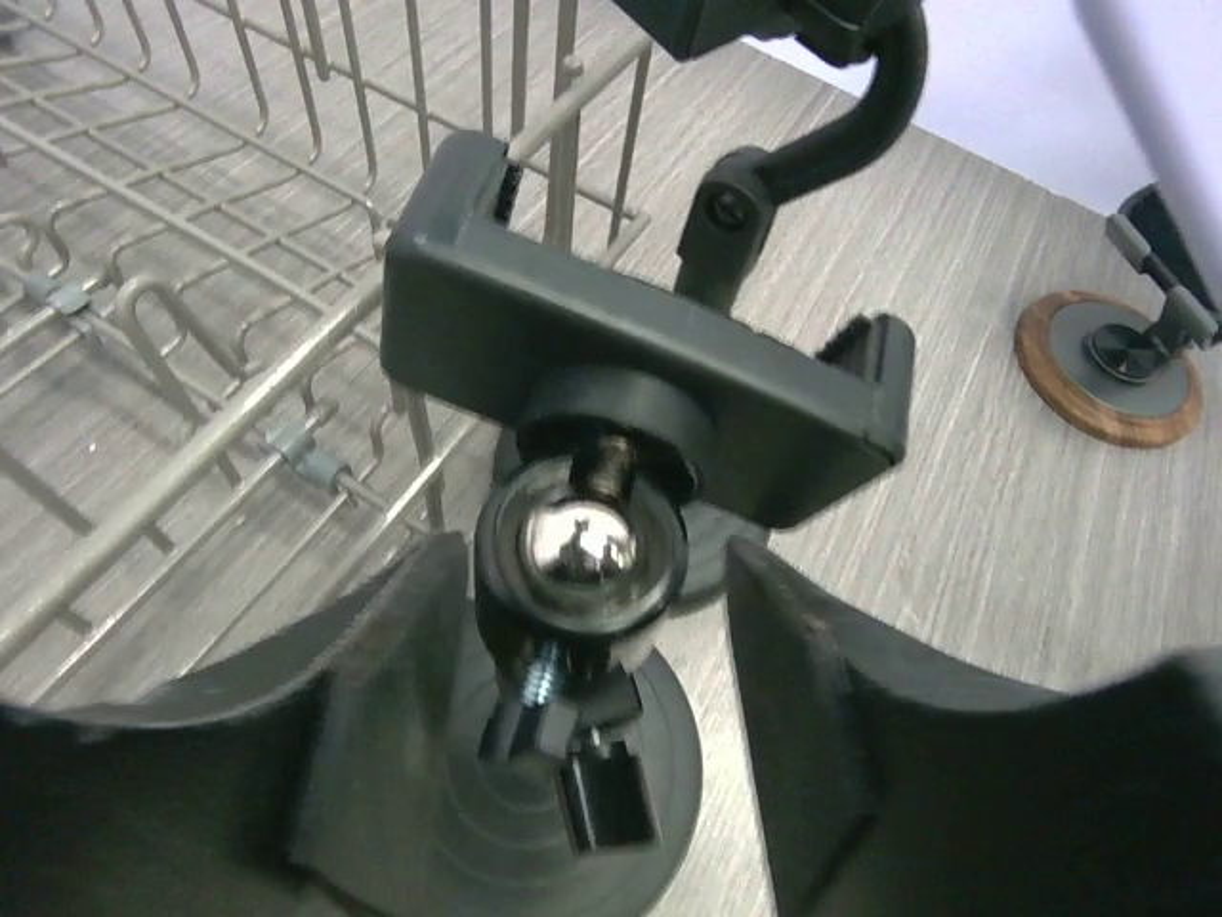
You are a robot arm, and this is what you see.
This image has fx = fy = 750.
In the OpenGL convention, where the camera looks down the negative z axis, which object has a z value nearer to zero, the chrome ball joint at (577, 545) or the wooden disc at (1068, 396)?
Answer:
the chrome ball joint
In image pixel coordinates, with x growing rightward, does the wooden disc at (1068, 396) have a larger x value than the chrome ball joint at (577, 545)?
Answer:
yes
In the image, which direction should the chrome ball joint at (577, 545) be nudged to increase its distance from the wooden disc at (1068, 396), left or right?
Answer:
left
